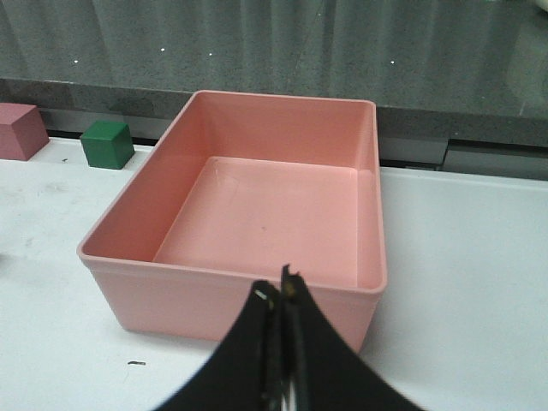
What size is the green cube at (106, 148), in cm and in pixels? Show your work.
Actual span ≈ 6.5 cm
Edges: (105, 167), (109, 122)
Apparent span = sqrt((109 - 105)^2 + (167 - 122)^2) = 45 px
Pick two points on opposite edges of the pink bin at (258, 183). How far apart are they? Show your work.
Actual span ≈ 23.8 cm
Edges: (108, 207), (381, 226)
Apparent span = sqrt((381 - 108)^2 + (226 - 207)^2) = 274 px
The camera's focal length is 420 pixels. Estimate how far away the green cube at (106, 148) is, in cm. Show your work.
Distance = focal length * actual span / apparent span = 420 * 6.5 / 45 = 60.7 cm
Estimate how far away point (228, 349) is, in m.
0.08
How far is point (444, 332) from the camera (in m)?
0.39
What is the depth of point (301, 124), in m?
0.57
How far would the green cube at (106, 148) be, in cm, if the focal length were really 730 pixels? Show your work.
Distance = focal length * actual span / apparent span = 730 * 6.5 / 45 = 105.4 cm
